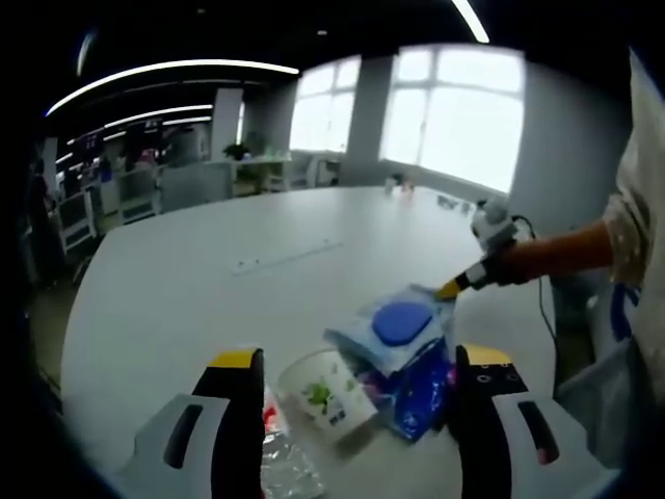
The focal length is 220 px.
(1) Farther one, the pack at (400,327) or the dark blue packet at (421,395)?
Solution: The pack.
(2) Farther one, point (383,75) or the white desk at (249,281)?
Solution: Point (383,75).
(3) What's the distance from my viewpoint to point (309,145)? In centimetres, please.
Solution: 363.7 centimetres.
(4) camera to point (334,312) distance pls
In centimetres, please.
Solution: 34.4 centimetres.
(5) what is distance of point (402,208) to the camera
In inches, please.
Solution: 40.1 inches.
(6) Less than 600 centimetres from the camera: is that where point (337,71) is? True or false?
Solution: True.
